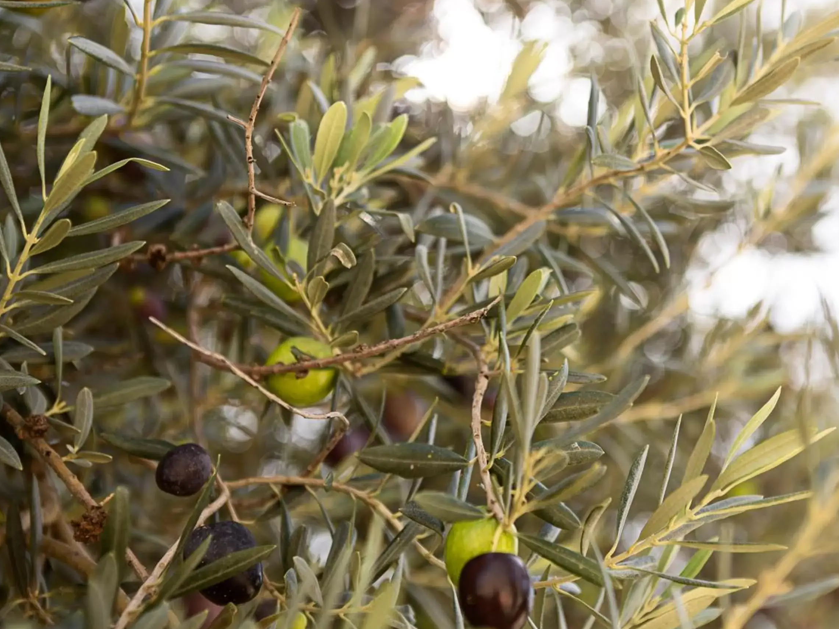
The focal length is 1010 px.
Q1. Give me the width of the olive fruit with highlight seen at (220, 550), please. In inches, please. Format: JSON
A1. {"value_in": 0.6}

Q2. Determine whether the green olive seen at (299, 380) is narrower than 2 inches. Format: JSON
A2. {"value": true}

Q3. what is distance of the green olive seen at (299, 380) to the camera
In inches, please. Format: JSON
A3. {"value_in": 11.8}

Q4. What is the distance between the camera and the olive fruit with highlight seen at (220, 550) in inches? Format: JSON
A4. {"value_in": 10.4}

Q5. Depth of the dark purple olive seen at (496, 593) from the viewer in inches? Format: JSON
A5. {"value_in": 9.3}

